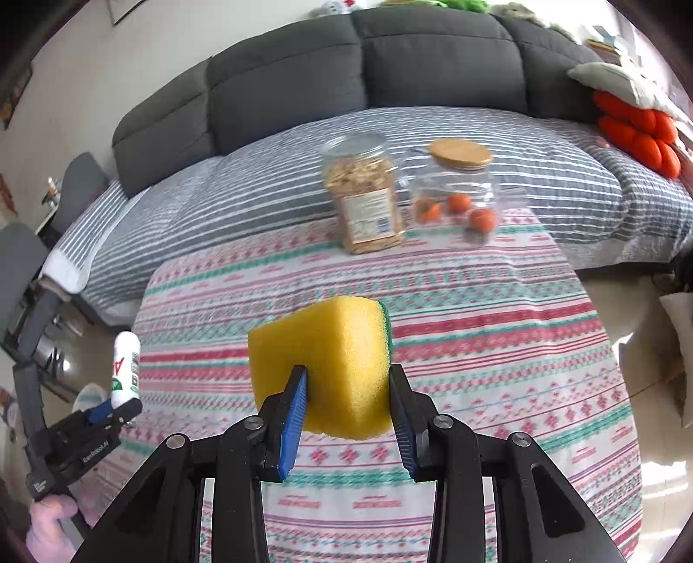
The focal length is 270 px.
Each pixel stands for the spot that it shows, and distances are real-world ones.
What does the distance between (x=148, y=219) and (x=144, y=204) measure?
0.231 m

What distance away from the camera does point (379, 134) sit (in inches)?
10.98

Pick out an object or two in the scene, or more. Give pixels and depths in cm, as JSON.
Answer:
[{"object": "sofa", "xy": [276, 203], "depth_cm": 44.1}, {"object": "bench", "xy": [476, 329], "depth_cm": 26.2}, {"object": "cork-lidded jar", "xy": [455, 191], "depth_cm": 29.9}, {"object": "sponge", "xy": [323, 359], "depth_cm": 10.6}, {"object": "nut jar", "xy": [364, 198], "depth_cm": 29.7}]

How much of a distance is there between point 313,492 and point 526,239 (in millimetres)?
427

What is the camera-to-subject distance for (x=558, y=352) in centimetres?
22.6

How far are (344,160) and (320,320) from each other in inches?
9.56

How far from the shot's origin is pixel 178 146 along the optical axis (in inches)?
28.66

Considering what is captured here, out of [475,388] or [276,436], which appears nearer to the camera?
[276,436]

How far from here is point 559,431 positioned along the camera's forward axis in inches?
6.85

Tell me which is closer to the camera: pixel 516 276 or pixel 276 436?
pixel 276 436

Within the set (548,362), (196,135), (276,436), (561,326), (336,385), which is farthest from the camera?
(196,135)

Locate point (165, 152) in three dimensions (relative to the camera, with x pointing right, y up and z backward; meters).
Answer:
(-0.711, 0.592, -0.733)

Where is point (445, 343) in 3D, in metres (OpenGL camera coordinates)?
(0.100, -0.040, -0.262)

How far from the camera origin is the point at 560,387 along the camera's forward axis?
0.658 feet

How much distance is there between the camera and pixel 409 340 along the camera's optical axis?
27.3cm

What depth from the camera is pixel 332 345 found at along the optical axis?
105mm

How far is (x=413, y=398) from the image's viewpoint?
0.087 meters

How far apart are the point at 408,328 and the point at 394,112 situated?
666 mm
